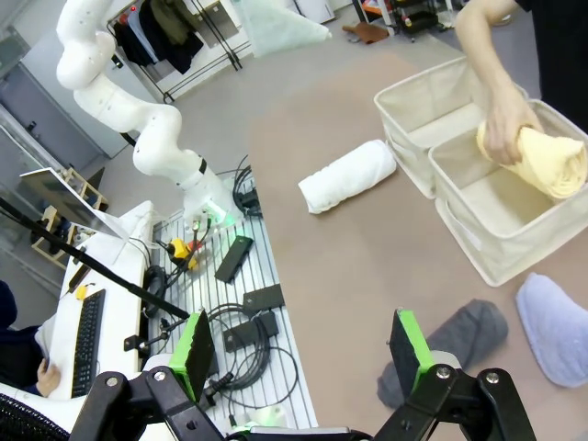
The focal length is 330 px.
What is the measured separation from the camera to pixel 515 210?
0.53m

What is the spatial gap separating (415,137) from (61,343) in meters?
1.43

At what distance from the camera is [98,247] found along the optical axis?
4.210ft

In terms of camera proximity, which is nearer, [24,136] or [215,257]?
[215,257]

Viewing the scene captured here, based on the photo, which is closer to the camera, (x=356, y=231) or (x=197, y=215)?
(x=356, y=231)

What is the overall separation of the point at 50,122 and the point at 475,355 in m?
4.98

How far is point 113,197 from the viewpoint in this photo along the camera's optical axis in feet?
11.28

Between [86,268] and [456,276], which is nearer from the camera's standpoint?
[456,276]

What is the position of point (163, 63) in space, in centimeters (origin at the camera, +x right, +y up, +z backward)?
(-171.0, 215.6, -376.6)

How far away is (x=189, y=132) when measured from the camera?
130.74 inches

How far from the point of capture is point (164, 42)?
11.108ft

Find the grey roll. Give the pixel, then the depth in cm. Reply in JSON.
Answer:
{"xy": [456, 340], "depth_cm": 41.1}

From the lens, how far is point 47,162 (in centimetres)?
341.9

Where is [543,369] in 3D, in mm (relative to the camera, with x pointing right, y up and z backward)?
(370, -210, -364)

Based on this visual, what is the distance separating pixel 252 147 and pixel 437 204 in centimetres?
60.9

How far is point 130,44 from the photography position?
330.4 cm

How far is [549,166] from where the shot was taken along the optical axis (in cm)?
36.3

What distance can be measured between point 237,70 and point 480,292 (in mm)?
3994
